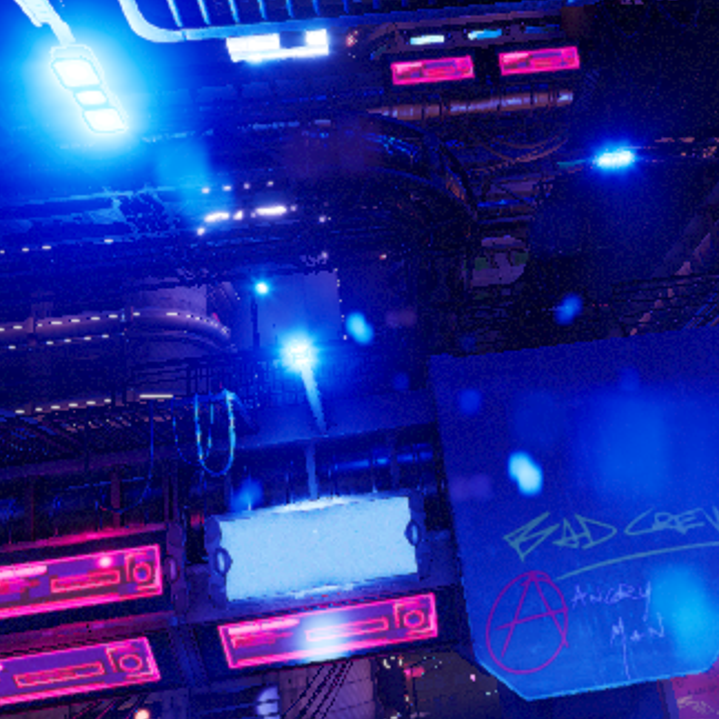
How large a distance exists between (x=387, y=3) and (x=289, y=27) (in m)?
0.62

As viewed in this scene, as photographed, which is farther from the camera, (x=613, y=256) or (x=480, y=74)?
(x=480, y=74)

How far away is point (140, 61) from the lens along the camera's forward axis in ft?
249

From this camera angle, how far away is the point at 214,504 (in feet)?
43.1

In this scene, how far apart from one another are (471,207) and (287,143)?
682cm

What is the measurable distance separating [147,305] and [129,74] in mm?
34433

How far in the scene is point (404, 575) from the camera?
12.0 m

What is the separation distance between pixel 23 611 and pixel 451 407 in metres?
8.02

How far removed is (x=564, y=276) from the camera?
2347 centimetres

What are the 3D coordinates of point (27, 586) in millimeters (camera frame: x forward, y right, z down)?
(12320, -5450, 3826)

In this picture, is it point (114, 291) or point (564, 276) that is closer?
point (564, 276)

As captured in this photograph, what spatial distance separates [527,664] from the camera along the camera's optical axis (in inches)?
449

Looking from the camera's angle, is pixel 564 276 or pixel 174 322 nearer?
pixel 564 276

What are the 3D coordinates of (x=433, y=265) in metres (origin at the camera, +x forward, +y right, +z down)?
(28.45, 3.12, -3.72)

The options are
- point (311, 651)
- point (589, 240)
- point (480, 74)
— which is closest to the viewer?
point (311, 651)

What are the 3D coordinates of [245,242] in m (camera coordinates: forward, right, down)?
(29.30, -4.39, -4.59)

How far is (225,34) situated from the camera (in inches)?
178

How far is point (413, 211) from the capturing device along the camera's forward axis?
79.3ft

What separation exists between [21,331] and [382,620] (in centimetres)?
3289

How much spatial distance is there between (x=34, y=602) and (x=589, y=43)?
53289mm

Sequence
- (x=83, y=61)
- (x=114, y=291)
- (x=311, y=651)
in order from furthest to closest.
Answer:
(x=114, y=291) > (x=311, y=651) > (x=83, y=61)

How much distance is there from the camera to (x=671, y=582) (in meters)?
11.7

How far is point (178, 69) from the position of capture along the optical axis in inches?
2594
